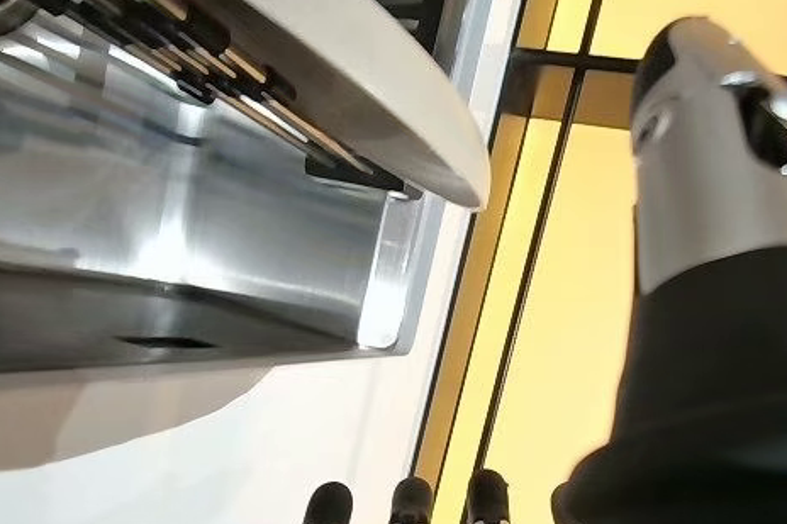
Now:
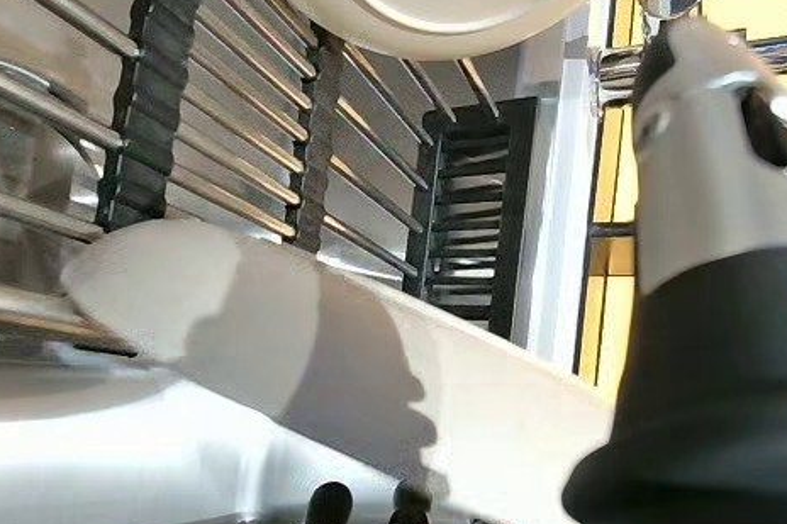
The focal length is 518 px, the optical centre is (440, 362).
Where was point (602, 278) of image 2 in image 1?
[524, 119]
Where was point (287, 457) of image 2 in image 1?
[205, 231]
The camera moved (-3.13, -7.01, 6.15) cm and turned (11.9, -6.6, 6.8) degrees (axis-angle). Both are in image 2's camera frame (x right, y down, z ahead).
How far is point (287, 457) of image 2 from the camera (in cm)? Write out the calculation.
Match in image 1: (205, 231)
Lens distortion: small
Corrected for the turn = (205, 231) rotated by (-11.9, 6.6, -6.8) degrees = (272, 367)
Disparity in y = 367 − 457 = -90 px
Pixels from centre = 367 − 362 = 5 px
Depth = (focal length × move down − pixels from centre × move ahead) / disparity = (518 × (-7.01) − 5 × 6.15) / (-90) = (-3631.18 − 30.75) / (-90) = -3661.93 / (-90) = 40.7 cm
